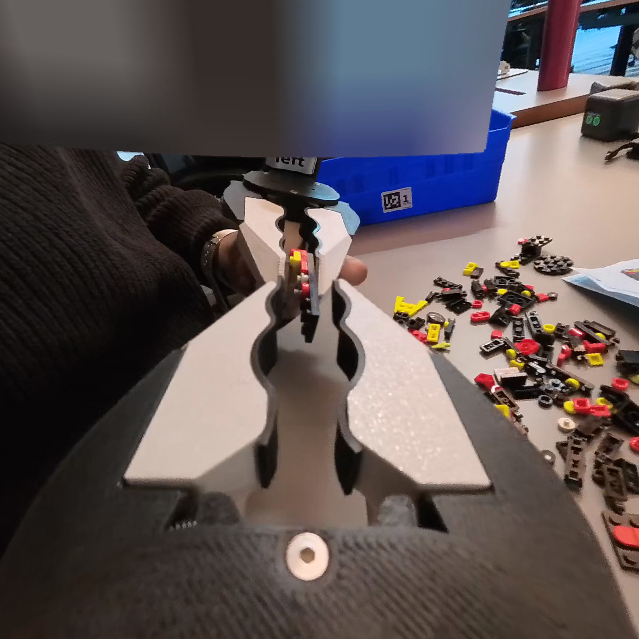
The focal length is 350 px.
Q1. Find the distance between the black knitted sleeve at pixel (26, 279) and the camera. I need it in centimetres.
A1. 15.9 centimetres

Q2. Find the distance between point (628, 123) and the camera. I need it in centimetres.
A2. 54.4 centimetres

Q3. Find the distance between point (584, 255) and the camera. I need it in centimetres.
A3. 35.2 centimetres

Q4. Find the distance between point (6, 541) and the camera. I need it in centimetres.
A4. 16.6 centimetres

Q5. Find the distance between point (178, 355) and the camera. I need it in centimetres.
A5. 9.1 centimetres

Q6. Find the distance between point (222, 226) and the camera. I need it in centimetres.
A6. 35.1 centimetres

